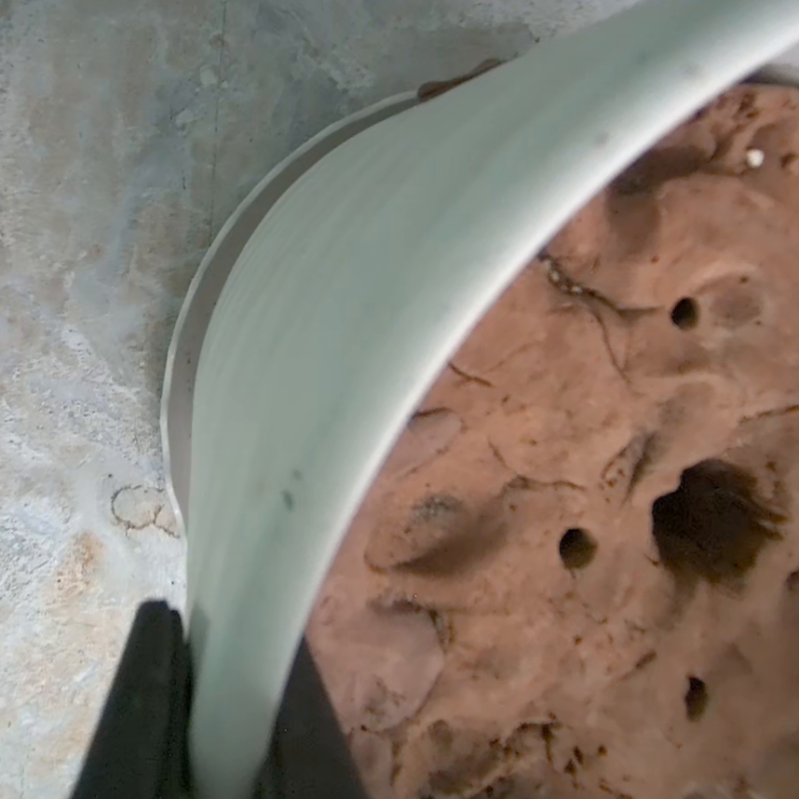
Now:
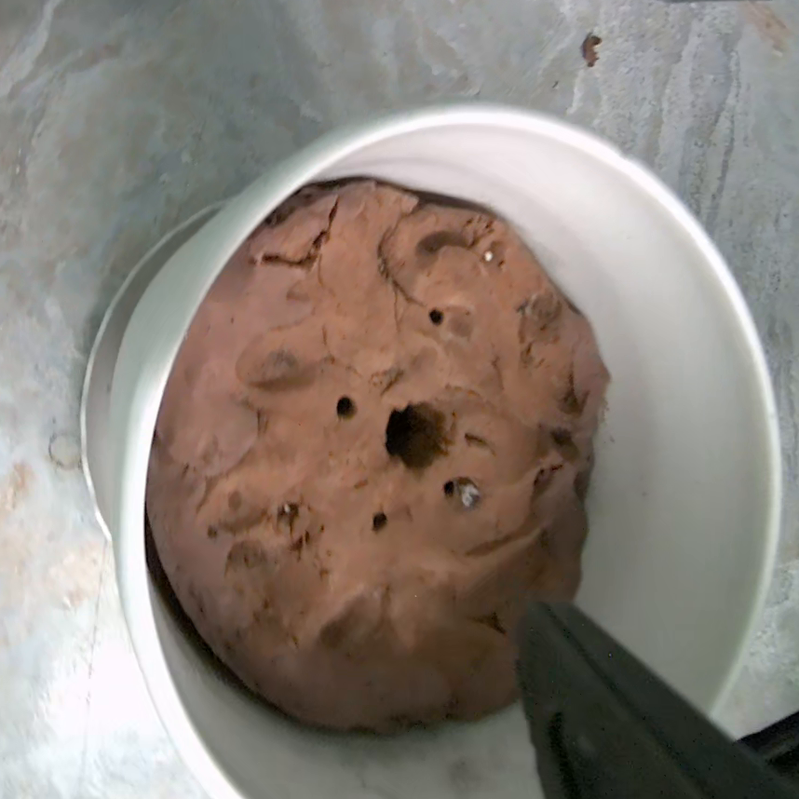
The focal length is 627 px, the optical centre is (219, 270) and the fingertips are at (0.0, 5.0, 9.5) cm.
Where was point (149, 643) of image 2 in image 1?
out of view
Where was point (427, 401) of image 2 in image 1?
[713, 457]
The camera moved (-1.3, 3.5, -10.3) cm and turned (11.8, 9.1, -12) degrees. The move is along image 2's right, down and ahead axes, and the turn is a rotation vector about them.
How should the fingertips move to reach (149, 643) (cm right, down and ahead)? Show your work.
Match in image 1: out of view, so can't triangulate
Estimated depth ≈ 15.2 cm
Right of the camera ≈ -1.7 cm
Down from the camera ≈ 8.5 cm
Offset = (right, down, depth) - fingertips = (-1.7, 8.5, 15.2) - (0.0, 5.0, 9.5) = (-1.7, 3.5, 5.7) cm
Between the fingers? no
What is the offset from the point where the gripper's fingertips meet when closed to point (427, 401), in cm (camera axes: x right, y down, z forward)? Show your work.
Match in image 1: (713, 457)
Lens distortion: small
Without the rotation = (713, 457) rotated by (-11.8, -9.1, 12) degrees = (547, 672)
Shift in y = 672 - 401 = 271 px
Pixels from centre = 672 - 270 = 402 px
Depth = (focal length * move down - pixels from centre * move ahead) / shift = (627 * 3.5 - 402 * (-10.3)) / 271 = (2194.5 - (-4140.6)) / 271 = 6335.1 / 271 = 23.4 cm
Right of the camera ≈ 7.8 cm
Down from the camera ≈ 4.6 cm
Offset = (right, down, depth) - fingertips = (7.8, 4.6, 23.4) - (0.0, 5.0, 9.5) = (7.8, -0.4, 13.9) cm
Between the fingers? no
